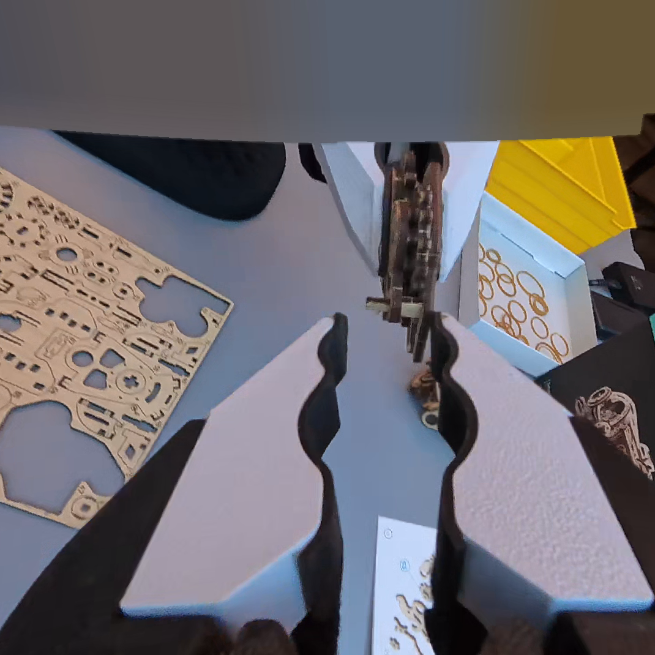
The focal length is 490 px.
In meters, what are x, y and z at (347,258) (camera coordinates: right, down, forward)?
(0.022, -0.058, 0.435)

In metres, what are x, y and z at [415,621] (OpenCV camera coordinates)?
(0.059, 0.191, 0.301)

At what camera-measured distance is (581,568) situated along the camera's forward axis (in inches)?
2.39

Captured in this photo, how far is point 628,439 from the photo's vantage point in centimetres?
34.6

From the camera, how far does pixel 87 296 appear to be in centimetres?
31.6

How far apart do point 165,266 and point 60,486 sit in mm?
150

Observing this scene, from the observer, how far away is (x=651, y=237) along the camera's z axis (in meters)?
2.591

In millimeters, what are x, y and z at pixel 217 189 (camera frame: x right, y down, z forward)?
(-75, -97, 381)

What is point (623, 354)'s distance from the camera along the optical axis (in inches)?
15.10

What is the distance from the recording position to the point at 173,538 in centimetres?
7.3

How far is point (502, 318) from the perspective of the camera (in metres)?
0.498

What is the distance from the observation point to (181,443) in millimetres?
92

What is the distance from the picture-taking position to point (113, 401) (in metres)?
0.292
